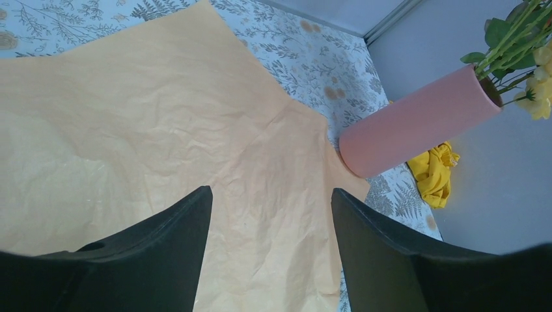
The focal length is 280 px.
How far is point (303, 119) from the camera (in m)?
0.557
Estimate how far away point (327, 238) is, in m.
0.458
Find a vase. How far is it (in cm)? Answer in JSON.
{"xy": [451, 105], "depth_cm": 43.4}
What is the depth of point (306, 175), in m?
0.492
